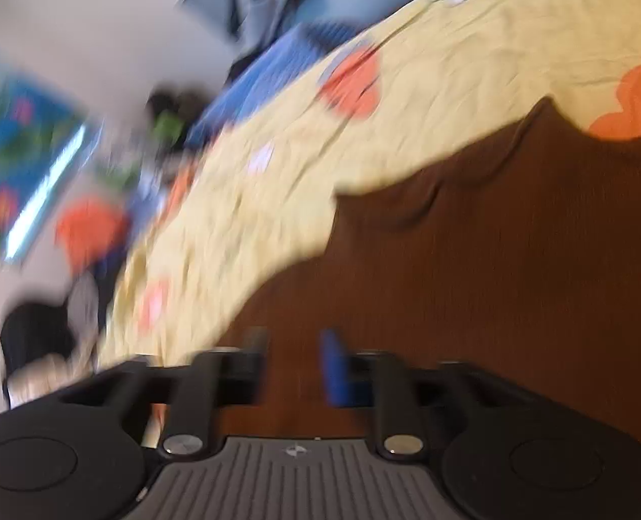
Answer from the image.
<question>Point (244, 316) is it farther from camera than the sweater located at (526, 263)? Reply YES or NO.</question>
<answer>YES</answer>
<question>How much deeper does point (49, 2) sit in the image than point (248, 223)?</question>
<answer>134.5 cm</answer>
<question>Nearer to camera: point (130, 330), or point (56, 98)?</question>
<answer>Point (130, 330)</answer>
<question>the depth at point (82, 262)?</question>
<answer>122.2 cm</answer>
<question>How far away does point (70, 187) sit from the point where this was shot?</question>
<answer>195.8 cm</answer>
